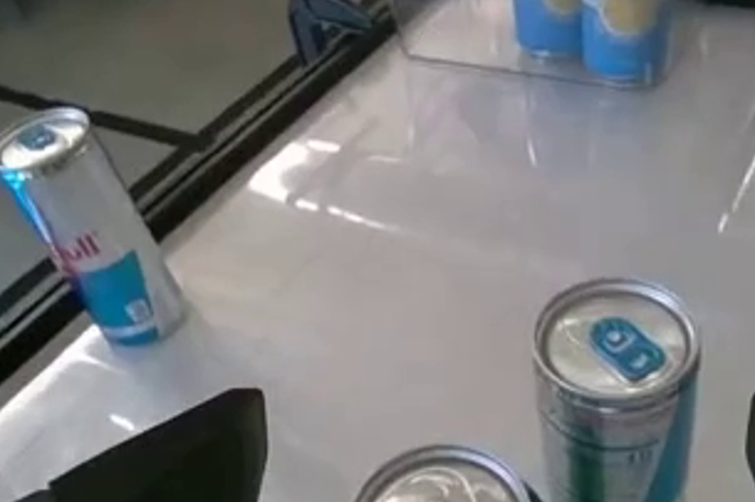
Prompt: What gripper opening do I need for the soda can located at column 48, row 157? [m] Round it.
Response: 0.05

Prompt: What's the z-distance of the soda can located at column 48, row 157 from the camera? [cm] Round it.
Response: 39

